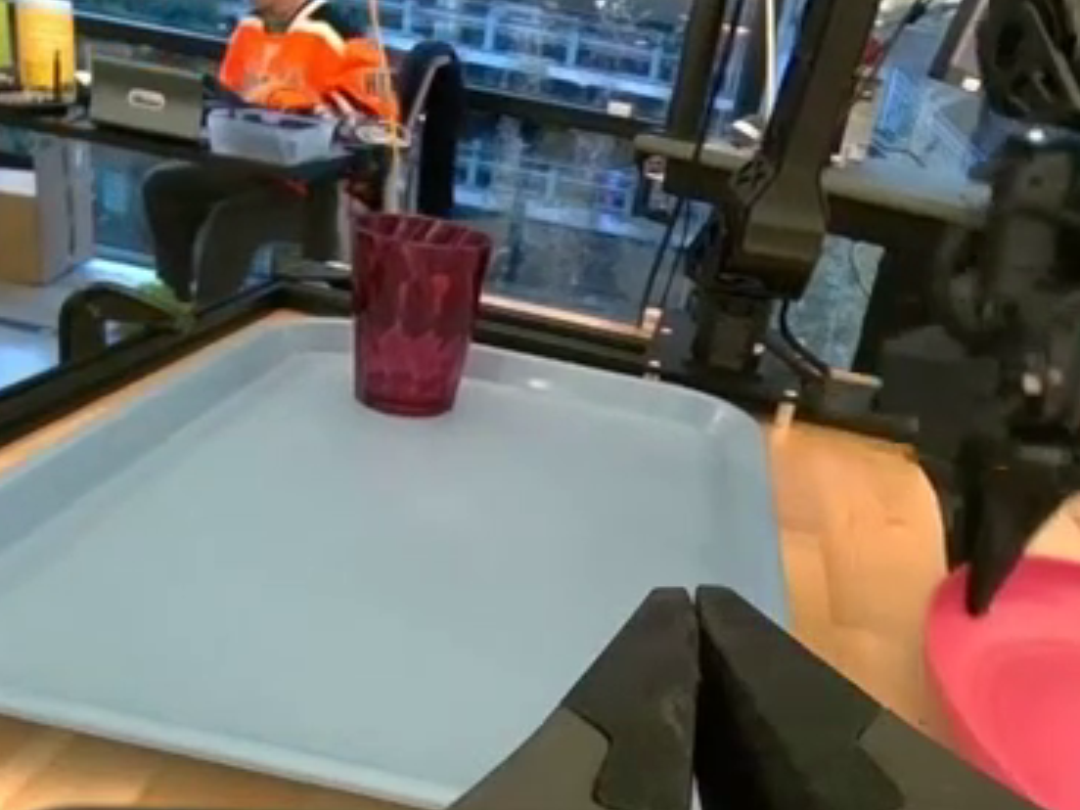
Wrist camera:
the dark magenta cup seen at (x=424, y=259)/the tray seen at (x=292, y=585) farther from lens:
the dark magenta cup
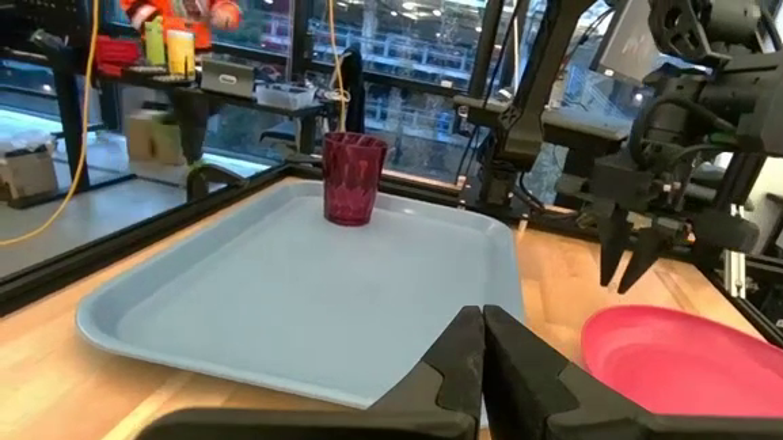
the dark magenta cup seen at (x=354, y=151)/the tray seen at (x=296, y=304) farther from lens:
the dark magenta cup
